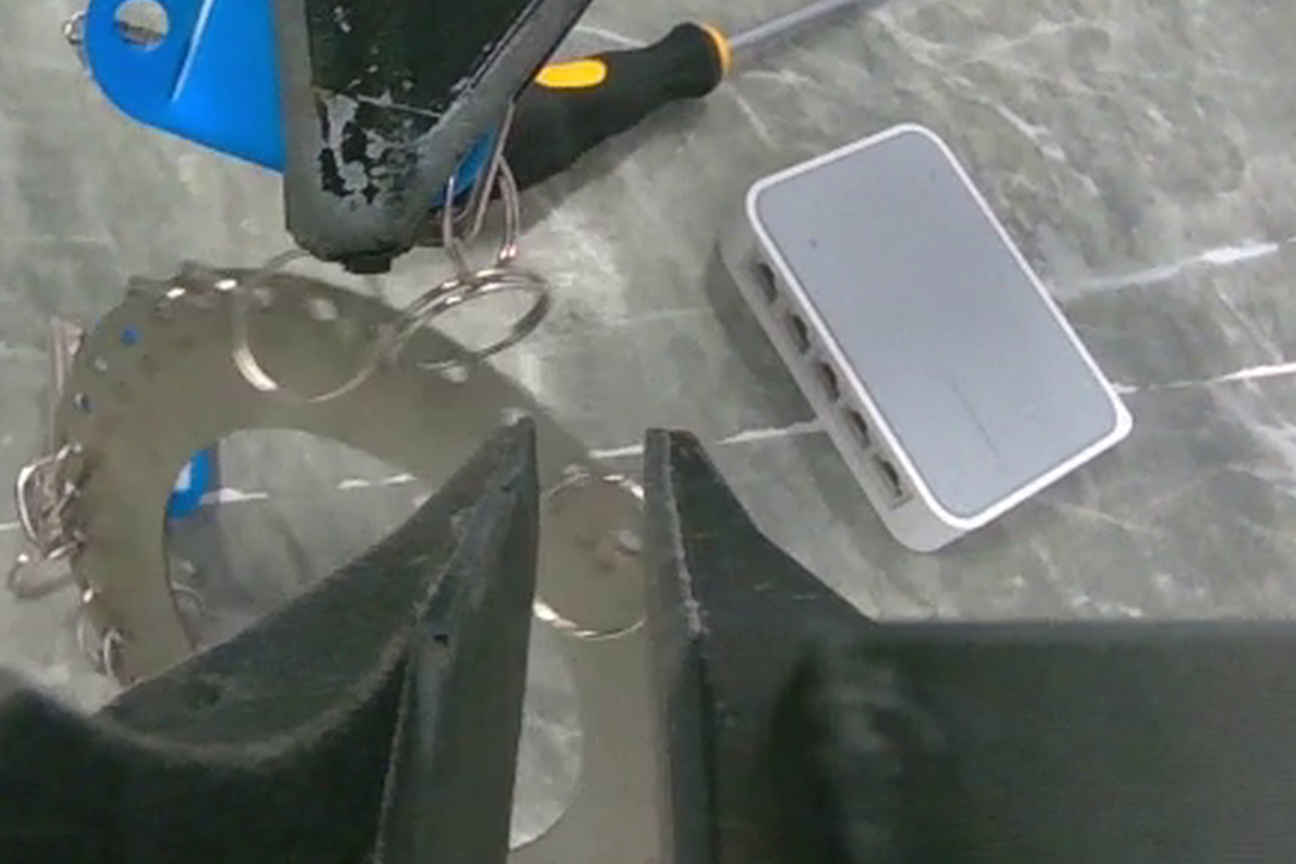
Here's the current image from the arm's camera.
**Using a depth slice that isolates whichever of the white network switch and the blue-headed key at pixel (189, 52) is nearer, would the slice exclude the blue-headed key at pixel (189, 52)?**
no

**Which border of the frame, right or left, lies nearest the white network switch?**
right

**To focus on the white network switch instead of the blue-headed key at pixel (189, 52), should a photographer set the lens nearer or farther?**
farther

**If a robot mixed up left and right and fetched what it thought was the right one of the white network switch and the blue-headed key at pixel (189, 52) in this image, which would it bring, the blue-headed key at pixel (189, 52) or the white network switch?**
the blue-headed key

